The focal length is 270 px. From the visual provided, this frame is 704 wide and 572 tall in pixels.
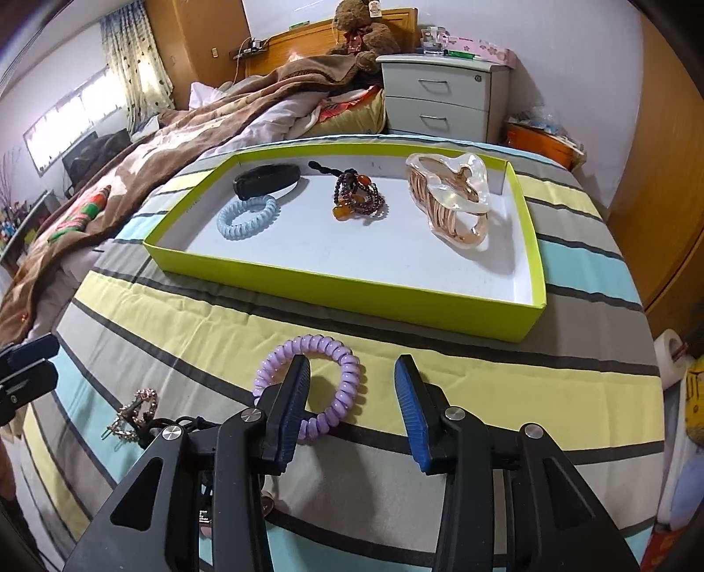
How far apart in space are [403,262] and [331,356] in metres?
0.074

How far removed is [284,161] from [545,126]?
113.9 centimetres

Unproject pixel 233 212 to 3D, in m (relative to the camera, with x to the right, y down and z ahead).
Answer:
(-0.105, -0.075, 0.221)

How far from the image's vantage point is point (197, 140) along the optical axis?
2.287 ft

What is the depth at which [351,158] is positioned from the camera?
226mm

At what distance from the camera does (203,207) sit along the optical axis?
231mm

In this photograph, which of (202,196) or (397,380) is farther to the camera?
(202,196)

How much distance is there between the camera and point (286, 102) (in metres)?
0.657

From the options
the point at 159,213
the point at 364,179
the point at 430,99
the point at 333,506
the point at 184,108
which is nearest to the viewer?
the point at 333,506

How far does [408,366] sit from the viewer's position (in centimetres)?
10.9

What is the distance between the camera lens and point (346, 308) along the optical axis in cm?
14.5

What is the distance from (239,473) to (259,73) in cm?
228.5

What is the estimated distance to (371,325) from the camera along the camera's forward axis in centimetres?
14.2

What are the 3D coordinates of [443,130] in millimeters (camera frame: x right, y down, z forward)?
(325, -574, 780)

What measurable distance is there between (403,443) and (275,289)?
0.106 metres

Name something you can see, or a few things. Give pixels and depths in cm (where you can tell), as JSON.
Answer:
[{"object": "green tray", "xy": [342, 285], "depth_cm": 12.6}, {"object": "counter", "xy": [484, 360], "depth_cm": 12.0}, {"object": "purple coil hair tie", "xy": [307, 388]}]

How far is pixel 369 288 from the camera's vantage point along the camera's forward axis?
121 millimetres

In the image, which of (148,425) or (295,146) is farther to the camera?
(295,146)
